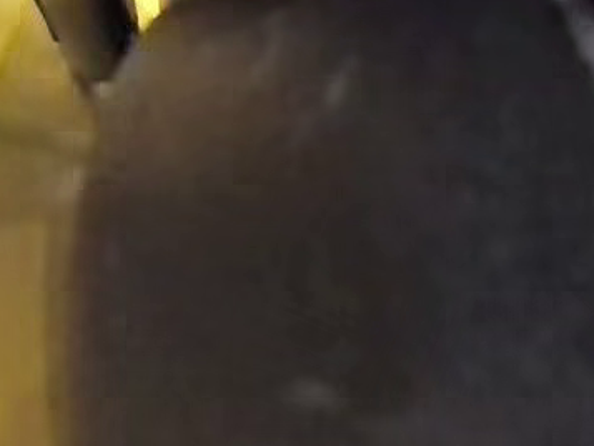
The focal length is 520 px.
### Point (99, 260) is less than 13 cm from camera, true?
yes

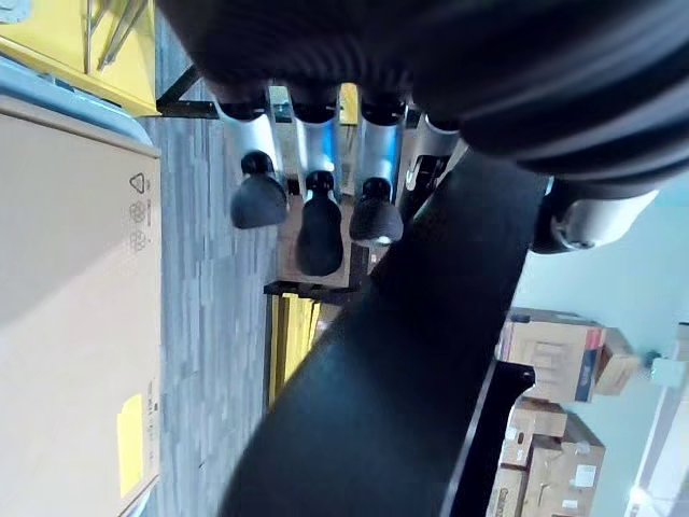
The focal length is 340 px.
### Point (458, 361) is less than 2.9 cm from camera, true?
no

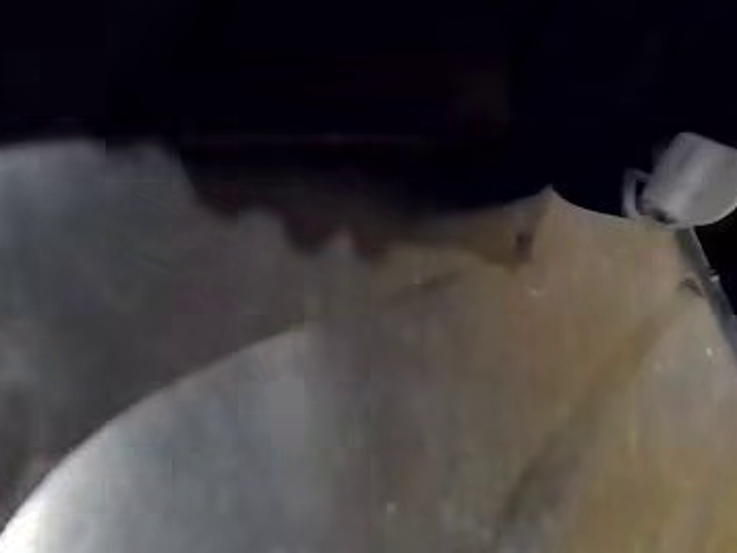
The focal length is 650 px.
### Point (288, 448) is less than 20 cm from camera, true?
yes

